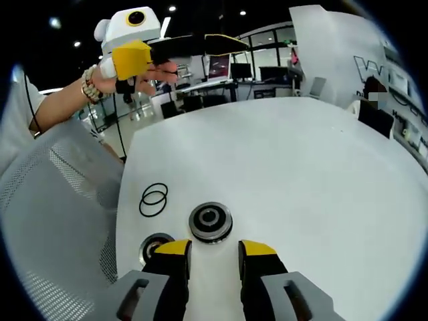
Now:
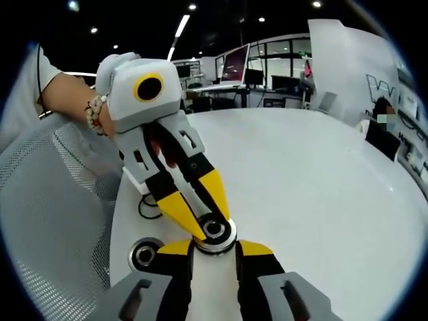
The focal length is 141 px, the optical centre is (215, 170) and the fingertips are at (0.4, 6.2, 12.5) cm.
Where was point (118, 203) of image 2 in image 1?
[119, 206]
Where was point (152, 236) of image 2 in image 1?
[158, 232]
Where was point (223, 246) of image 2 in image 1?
[219, 232]
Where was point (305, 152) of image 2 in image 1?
[297, 137]
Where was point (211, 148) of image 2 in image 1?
[205, 146]
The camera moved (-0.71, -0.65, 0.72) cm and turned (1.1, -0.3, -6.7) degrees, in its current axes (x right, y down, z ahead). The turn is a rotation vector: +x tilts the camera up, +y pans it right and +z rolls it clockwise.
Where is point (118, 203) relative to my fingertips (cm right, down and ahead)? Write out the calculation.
Same point in image 1: (119, 206)
Lens distortion: too large to triangulate
Depth ~ 16.7 cm
Right of the camera ~ -14.2 cm
Down from the camera ~ 4.8 cm
From the fingertips = (right, down, depth) - fingertips = (-14.2, 4.8, 16.7) - (0.4, 6.2, 12.5) = (-14.6, -1.4, 4.2) cm
Would the fingertips close on that exact spot? no
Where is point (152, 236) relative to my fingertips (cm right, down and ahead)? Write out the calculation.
Same point in image 1: (158, 232)
Lens distortion: too large to triangulate
Depth ~ 13.1 cm
Right of the camera ~ -6.9 cm
Down from the camera ~ 7.1 cm
From the fingertips = (right, down, depth) - fingertips = (-6.9, 7.1, 13.1) - (0.4, 6.2, 12.5) = (-7.3, 0.9, 0.6) cm
Would the fingertips close on that exact spot? no
